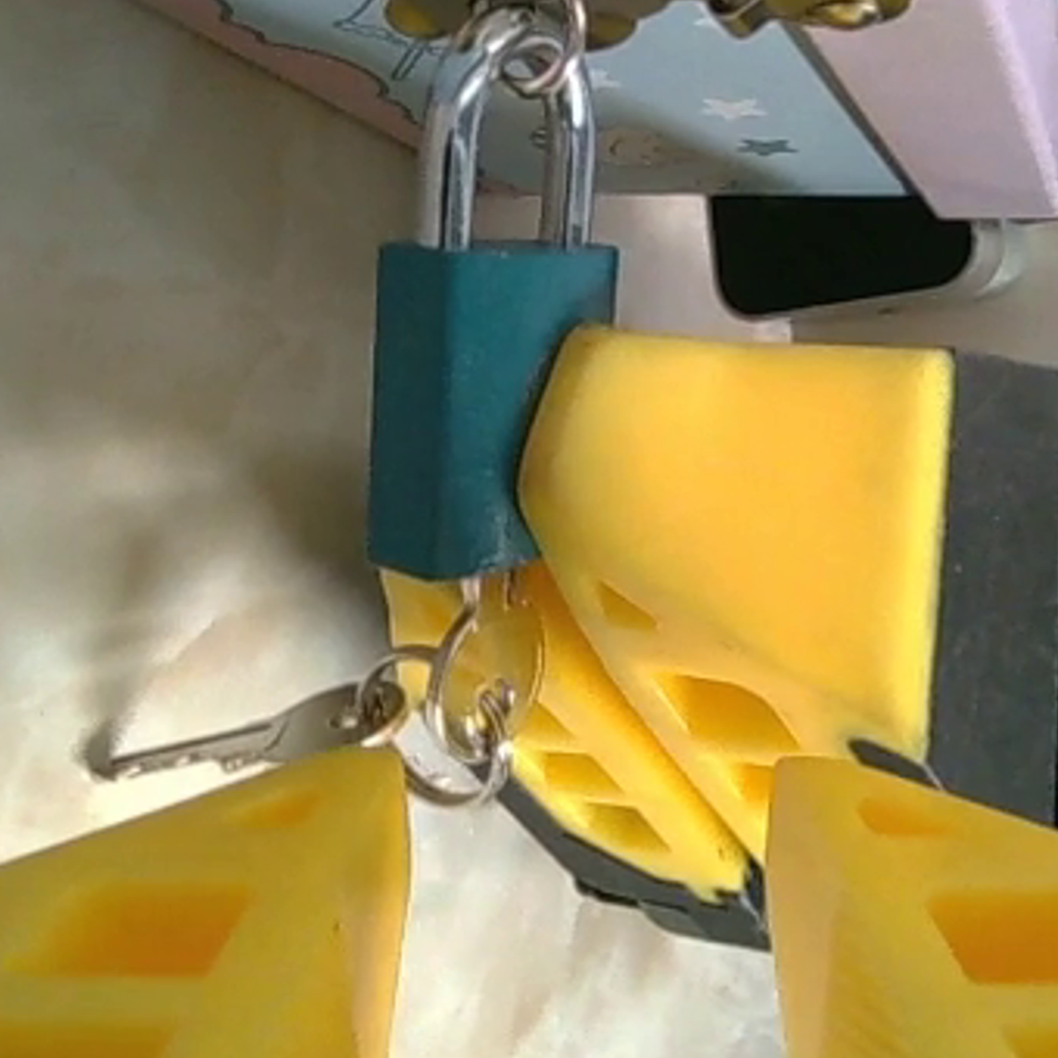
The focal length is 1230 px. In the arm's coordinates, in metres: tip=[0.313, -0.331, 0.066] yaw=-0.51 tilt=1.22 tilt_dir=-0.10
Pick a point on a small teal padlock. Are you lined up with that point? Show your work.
Small teal padlock: pixel (490, 402)
Spot straight below the gripper: (82, 716)
Offset right in the image ≈ 0.000 m
Offset up in the image ≈ 0.031 m
Image right, in the arm's axes = (cos(yaw), sin(yaw)) = (cos(-0.51), sin(-0.51)) = (0.873, -0.488)
Image up, in the arm's axes = (-sin(yaw), cos(yaw)) = (0.488, 0.873)
Move = offset right × image right + offset up × image up = 0.000 × (0.873, -0.488) + 0.031 × (0.488, 0.873) = (0.015, 0.027) m
Goal = tip + move = (0.313, -0.331) + (0.015, 0.027) = (0.328, -0.304) m
Distance to move = √(0.015² + 0.027²) = 0.031 m
Lined up (within 0.02 m)? 0.031 ≥ 0.02, so no
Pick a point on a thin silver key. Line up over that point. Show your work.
Thin silver key: pixel (228, 745)
Spot straight below the gripper: (82, 716)
Offset right in the image ≈ 0.016 m
Offset up in the image ≈ -0.008 m
Image right, in the arm's axes = (cos(yaw), sin(yaw)) = (cos(-0.51), sin(-0.51)) = (0.873, -0.488)
Image up, in the arm's axes = (-sin(yaw), cos(yaw)) = (0.488, 0.873)
Move = offset right × image right + offset up × image up = 0.016 × (0.873, -0.488) + (-0.008) × (0.488, 0.873) = (0.010, -0.015) m
Goal = tip + move = (0.313, -0.331) + (0.010, -0.015) = (0.323, -0.346) m
Distance to move = √(0.010² + (-0.015)²) = 0.018 m
Lined up already (within 0.02 m)? 0.018 < 0.02, so yes
